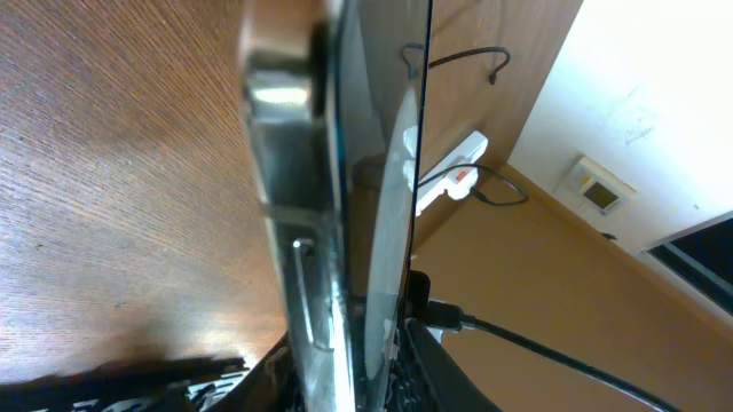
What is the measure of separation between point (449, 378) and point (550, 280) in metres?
0.945

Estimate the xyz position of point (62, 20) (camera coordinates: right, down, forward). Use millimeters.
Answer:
(-116, -71, 141)

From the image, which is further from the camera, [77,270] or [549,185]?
[549,185]

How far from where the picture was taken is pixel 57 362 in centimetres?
27.8

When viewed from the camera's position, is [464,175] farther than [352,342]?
Yes

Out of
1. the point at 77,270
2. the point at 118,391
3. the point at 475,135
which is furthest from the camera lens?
the point at 475,135

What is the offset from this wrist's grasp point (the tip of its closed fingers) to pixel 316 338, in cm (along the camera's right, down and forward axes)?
(-0.8, -1.1, -3.1)

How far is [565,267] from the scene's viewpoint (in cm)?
90.2

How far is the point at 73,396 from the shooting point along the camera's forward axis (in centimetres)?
30.9

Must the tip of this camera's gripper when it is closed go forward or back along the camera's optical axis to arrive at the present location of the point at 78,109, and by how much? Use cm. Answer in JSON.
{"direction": "forward", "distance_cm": 7.1}

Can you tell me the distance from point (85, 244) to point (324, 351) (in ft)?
0.733

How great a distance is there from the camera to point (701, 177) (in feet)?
1.947

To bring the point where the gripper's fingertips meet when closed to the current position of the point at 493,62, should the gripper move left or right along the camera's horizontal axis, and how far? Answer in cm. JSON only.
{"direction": "right", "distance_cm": 15.8}

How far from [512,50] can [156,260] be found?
468 millimetres

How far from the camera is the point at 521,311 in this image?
875 mm

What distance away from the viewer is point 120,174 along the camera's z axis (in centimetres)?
20.4

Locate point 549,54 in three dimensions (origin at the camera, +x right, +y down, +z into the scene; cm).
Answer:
(29.5, -24.8, 59.9)

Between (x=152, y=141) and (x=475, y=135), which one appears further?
(x=475, y=135)

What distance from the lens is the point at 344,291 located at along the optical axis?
0.061m

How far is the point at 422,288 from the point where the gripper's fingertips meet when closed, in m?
0.136

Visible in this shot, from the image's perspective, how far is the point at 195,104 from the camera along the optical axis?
20.7 centimetres

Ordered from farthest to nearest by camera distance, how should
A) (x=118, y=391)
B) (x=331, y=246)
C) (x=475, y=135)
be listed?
1. (x=475, y=135)
2. (x=118, y=391)
3. (x=331, y=246)

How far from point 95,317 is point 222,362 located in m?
0.303

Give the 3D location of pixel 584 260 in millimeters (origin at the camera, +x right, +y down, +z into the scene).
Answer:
(532, 131, 904)

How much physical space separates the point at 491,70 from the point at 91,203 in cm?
44.9

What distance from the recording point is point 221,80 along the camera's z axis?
20.8 centimetres

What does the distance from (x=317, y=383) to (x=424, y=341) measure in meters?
0.025
